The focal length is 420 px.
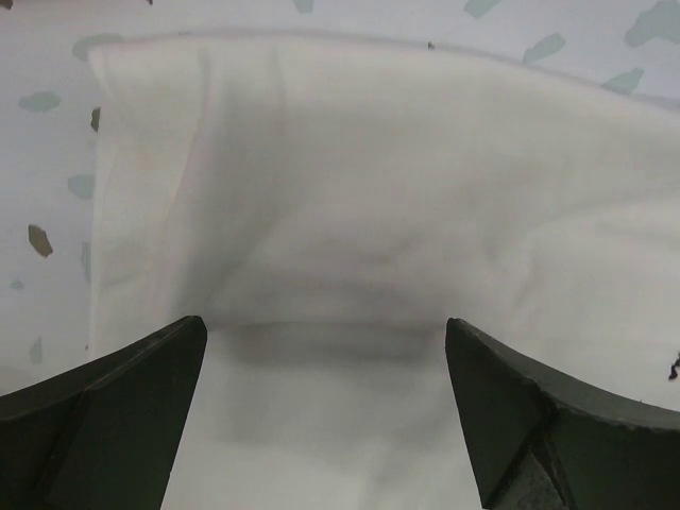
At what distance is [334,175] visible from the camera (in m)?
0.156

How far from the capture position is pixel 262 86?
0.151 m

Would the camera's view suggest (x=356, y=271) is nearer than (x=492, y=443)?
No

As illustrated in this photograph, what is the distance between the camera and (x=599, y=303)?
0.522 feet

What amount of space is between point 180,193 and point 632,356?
18.9cm

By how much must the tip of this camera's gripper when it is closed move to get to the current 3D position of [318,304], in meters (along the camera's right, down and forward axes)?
(-0.003, -0.006, 0.018)

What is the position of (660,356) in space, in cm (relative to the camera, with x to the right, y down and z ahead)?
(12.4, 3.9, 16.1)

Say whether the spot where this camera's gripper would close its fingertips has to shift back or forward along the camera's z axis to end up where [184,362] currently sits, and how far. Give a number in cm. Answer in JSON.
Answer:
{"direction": "back", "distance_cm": 2.0}

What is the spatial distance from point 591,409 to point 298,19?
0.147 m

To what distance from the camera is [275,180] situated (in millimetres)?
157

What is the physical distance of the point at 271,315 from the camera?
0.168 m

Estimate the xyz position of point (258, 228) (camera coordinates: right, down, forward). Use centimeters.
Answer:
(-3.4, -1.1, 16.1)

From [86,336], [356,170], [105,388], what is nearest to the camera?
[105,388]

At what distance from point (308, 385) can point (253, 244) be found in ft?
0.206

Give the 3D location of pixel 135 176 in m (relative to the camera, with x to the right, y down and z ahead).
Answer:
(-0.082, -0.032, 0.160)

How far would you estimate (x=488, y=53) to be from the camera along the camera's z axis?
0.473 ft

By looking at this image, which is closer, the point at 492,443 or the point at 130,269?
the point at 492,443

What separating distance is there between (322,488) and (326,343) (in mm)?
69

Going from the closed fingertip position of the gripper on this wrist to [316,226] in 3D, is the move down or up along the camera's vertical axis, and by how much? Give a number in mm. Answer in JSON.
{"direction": "up", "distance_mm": 37}

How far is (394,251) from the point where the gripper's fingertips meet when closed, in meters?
0.040

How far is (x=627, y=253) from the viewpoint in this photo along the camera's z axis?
155mm

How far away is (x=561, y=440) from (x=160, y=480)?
10.1cm

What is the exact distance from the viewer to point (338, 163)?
0.508 ft

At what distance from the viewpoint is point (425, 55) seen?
146mm

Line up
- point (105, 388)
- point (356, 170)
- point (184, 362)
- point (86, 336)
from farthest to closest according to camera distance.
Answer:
1. point (86, 336)
2. point (356, 170)
3. point (184, 362)
4. point (105, 388)

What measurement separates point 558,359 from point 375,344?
7.3cm
